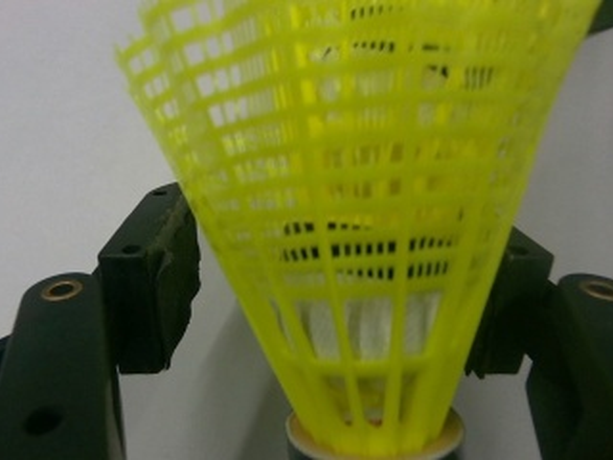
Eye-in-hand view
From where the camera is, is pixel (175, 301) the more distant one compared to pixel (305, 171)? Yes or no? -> yes
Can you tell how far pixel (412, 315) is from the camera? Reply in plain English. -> The depth at pixel (412, 315) is 2.4 in.
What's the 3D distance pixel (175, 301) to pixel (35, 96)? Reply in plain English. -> distance from pixel (175, 301) to pixel (35, 96) is roughly 5.5 in
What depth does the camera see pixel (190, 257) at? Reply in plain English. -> The picture puts pixel (190, 257) at a depth of 3.7 in.
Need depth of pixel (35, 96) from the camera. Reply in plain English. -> The camera sees pixel (35, 96) at a depth of 6.5 in.
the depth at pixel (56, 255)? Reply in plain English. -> The z-distance from the camera to pixel (56, 255) is 5.0 in.
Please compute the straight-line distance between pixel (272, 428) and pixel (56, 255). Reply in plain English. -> Going straight from pixel (272, 428) to pixel (56, 255) covers 3.4 in.
